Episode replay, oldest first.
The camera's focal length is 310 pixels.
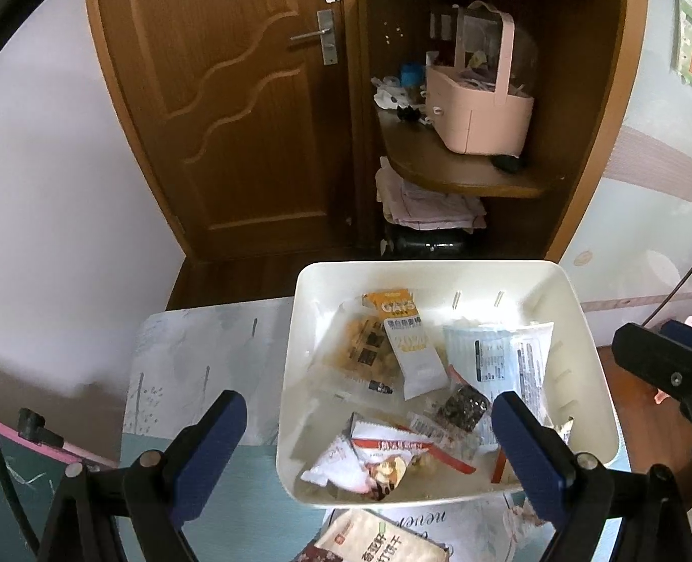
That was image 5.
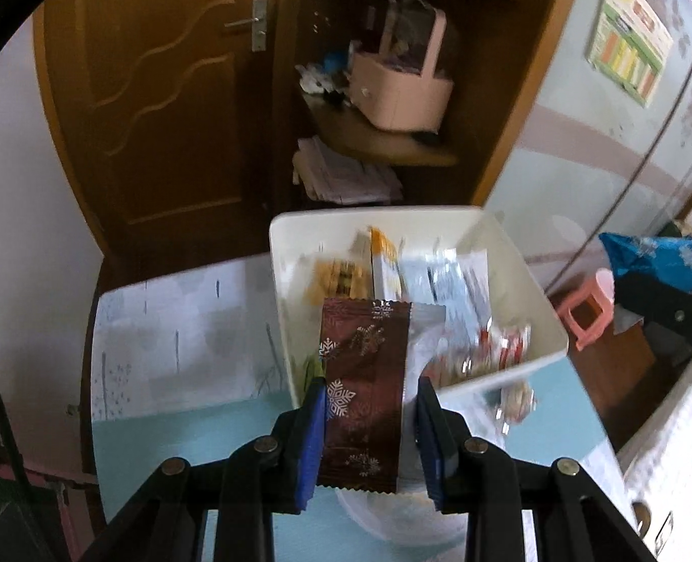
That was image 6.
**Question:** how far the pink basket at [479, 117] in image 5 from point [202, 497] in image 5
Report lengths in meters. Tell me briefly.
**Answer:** Around 0.633 m, point to point.

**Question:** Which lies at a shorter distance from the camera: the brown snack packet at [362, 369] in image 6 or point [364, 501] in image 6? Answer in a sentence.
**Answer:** The brown snack packet at [362, 369] in image 6 is the nearer one.

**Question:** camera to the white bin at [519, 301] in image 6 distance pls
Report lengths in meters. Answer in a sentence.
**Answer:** The depth is 0.372 m.

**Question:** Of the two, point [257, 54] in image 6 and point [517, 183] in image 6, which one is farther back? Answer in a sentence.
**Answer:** It would be point [257, 54] in image 6.

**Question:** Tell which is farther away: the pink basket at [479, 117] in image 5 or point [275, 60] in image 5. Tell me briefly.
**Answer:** Point [275, 60] in image 5, by depth.

